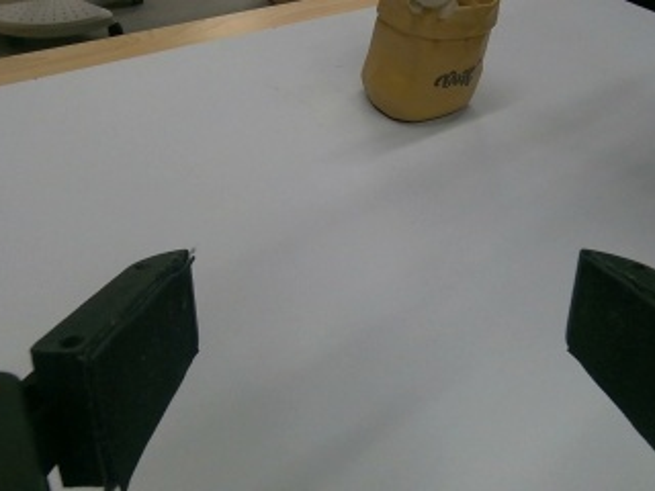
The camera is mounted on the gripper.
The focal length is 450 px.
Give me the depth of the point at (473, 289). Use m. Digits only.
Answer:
0.220
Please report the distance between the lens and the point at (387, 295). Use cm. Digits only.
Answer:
21.5
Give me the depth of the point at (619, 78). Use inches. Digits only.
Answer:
14.7
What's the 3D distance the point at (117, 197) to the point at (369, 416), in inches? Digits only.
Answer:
7.2
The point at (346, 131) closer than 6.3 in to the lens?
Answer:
No.
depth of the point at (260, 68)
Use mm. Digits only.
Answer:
360
